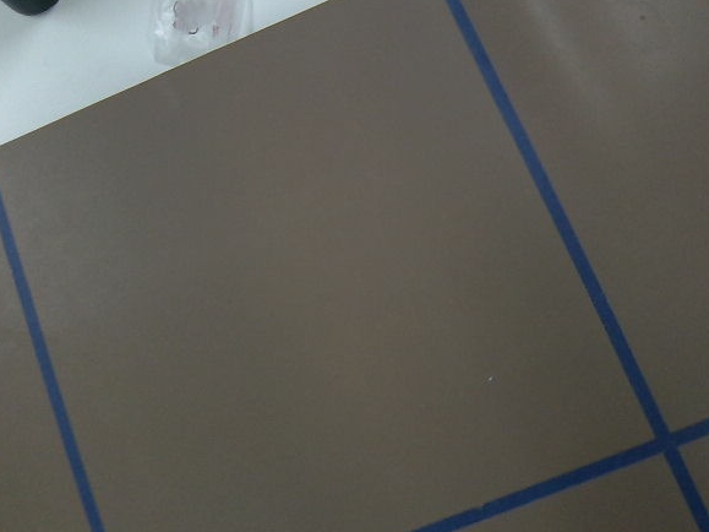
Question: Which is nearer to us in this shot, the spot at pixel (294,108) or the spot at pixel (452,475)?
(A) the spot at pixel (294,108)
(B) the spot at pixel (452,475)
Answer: (B) the spot at pixel (452,475)

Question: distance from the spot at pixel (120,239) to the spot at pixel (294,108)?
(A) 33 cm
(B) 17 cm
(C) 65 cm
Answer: (B) 17 cm

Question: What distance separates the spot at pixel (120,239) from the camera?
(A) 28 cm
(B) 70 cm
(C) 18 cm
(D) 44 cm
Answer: (D) 44 cm

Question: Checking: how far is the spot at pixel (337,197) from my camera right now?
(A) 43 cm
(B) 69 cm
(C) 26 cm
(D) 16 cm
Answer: (A) 43 cm

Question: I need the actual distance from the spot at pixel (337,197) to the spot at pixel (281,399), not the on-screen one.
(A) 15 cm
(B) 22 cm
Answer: (A) 15 cm

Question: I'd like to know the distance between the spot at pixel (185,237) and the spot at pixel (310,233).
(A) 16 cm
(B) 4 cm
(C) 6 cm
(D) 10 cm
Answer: (D) 10 cm

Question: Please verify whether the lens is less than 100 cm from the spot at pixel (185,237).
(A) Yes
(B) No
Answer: (A) Yes

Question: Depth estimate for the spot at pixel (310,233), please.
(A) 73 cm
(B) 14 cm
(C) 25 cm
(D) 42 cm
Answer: (D) 42 cm

